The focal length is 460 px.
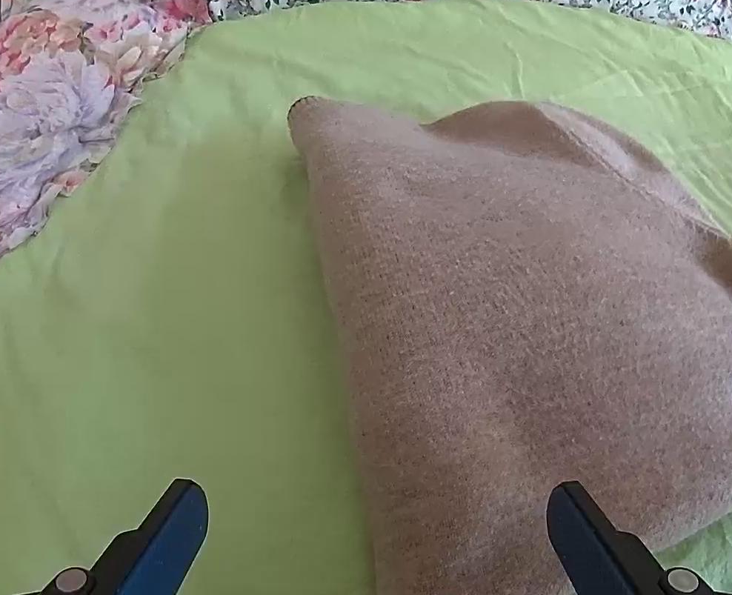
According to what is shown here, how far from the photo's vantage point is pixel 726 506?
127 millimetres

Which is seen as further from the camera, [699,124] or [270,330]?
[699,124]

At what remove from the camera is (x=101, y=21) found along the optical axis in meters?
0.434

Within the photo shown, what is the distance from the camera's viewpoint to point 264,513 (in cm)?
17.9

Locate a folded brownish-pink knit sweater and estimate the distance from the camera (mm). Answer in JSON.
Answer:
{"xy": [533, 334], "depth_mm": 166}

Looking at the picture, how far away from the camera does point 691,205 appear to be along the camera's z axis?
231 millimetres

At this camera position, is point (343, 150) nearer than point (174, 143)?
Yes

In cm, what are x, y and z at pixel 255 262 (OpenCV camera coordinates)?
(-7.0, -2.3, 28.5)

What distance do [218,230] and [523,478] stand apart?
26.0 cm

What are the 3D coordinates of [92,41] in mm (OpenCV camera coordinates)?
(-336, -331, 429)

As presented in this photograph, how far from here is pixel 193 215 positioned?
32.9 centimetres

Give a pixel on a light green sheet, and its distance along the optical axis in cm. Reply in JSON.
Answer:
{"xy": [126, 342], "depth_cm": 25.3}

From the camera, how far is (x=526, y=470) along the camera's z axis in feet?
0.456

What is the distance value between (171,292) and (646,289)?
0.270 meters

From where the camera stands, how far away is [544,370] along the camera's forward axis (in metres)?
0.158

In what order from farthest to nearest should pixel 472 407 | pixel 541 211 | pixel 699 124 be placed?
1. pixel 699 124
2. pixel 541 211
3. pixel 472 407

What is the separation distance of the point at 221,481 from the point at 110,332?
0.443 feet

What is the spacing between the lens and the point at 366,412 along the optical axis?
162 mm

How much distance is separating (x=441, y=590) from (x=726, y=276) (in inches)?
8.39

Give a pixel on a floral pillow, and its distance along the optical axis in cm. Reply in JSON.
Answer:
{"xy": [30, 119], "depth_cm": 36.8}
